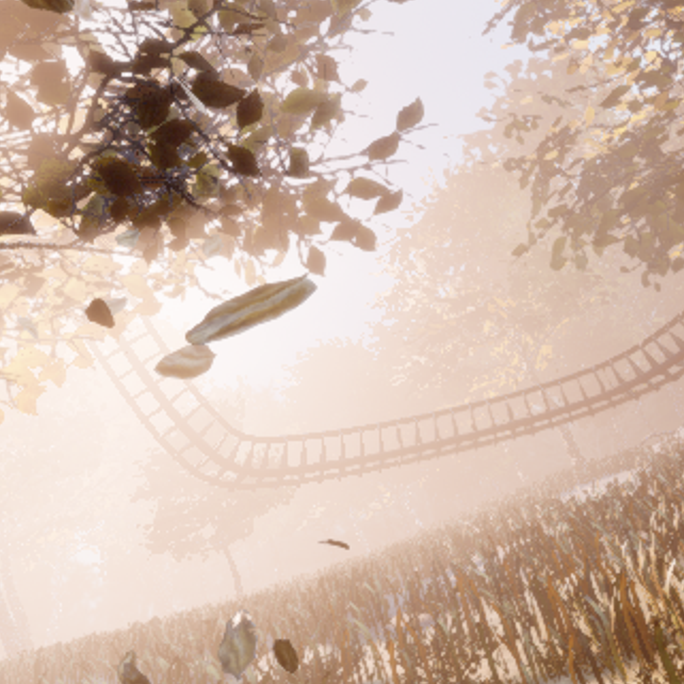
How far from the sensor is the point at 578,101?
6348 centimetres

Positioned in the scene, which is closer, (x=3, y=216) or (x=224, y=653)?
(x=224, y=653)

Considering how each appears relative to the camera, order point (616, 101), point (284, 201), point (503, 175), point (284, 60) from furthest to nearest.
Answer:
point (503, 175)
point (616, 101)
point (284, 201)
point (284, 60)

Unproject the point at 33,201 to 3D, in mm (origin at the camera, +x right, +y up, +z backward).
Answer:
(-2820, 1344, -6467)

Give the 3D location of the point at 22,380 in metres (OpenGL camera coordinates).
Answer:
(-4.55, -0.47, -10.36)

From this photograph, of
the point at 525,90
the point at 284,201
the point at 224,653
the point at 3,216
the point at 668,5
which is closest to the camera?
the point at 224,653

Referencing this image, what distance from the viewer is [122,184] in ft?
21.2

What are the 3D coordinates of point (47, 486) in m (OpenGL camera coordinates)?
(-20.71, -9.93, -51.97)

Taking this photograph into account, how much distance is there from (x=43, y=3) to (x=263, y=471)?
2660 cm

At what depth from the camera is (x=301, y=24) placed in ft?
24.5

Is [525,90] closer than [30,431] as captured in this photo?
No

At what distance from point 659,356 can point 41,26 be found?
59984 mm

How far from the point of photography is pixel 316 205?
323 inches

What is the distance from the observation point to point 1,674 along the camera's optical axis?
2264 cm

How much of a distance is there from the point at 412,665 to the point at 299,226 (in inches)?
289

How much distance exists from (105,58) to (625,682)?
7.93 meters

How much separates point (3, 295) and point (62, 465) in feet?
136

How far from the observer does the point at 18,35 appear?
16.4 ft

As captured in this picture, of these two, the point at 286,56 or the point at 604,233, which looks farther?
the point at 604,233

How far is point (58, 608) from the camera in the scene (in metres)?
82.6

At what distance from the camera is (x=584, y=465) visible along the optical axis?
4869cm

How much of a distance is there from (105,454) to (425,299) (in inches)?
1151

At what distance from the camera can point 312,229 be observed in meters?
8.37
